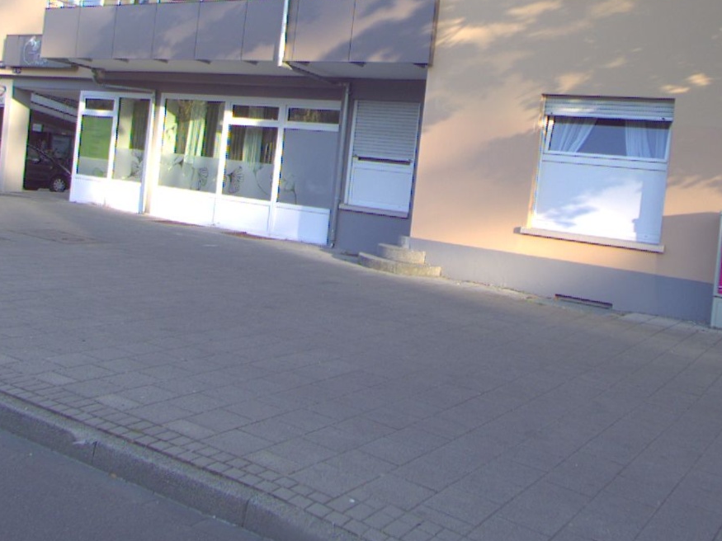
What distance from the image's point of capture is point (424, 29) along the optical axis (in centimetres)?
1176

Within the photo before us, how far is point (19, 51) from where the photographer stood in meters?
19.8

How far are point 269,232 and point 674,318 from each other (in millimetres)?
8198

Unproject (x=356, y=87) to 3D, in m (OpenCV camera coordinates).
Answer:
(-0.08, -3.16, 14.36)

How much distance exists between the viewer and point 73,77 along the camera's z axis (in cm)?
1887

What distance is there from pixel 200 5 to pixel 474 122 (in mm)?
7710

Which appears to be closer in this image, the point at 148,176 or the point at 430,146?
the point at 430,146

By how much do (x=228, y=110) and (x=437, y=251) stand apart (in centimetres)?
655

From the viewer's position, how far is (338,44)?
12651 mm

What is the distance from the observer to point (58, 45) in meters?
16.7

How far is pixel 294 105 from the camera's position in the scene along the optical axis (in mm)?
15432

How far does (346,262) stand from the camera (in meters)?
12.5

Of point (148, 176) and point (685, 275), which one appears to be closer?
point (685, 275)

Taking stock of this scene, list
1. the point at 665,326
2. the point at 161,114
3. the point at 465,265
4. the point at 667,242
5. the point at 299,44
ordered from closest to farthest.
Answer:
the point at 665,326, the point at 667,242, the point at 465,265, the point at 299,44, the point at 161,114

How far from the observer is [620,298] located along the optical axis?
34.3 feet

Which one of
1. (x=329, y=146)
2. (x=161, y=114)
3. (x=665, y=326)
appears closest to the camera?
(x=665, y=326)

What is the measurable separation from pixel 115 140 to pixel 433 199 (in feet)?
31.0

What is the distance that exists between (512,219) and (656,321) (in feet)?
7.84

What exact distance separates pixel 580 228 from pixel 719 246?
179 centimetres

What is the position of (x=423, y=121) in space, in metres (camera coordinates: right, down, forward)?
(0.93, -2.13, 11.95)

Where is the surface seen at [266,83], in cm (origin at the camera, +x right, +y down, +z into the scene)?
(-182, -349, 1557)

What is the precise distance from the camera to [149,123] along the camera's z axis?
58.2ft

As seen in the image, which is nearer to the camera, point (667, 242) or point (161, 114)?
point (667, 242)
